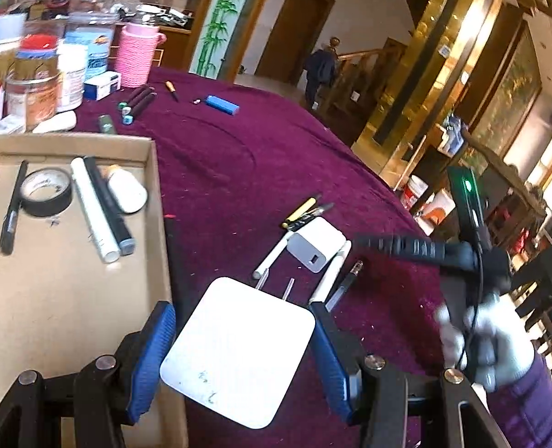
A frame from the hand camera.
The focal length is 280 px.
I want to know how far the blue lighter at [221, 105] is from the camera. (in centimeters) Approximately 54.6 cm
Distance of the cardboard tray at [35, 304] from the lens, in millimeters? Approximately 138 mm
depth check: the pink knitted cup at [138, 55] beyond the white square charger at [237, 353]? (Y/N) Y
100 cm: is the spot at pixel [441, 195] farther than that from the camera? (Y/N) Y
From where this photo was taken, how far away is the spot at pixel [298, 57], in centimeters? Approximately 458.5 cm
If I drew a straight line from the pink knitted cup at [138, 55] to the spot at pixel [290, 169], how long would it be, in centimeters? Approximately 37.8 cm
